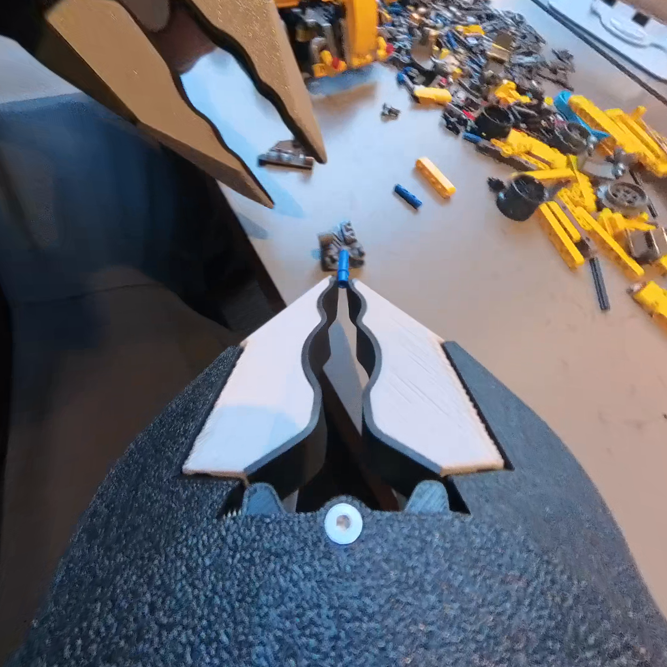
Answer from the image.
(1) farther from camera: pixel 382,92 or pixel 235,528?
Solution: pixel 382,92
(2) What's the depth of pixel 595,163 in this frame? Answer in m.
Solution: 0.28 m
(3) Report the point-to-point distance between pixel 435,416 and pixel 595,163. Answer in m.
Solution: 0.34 m
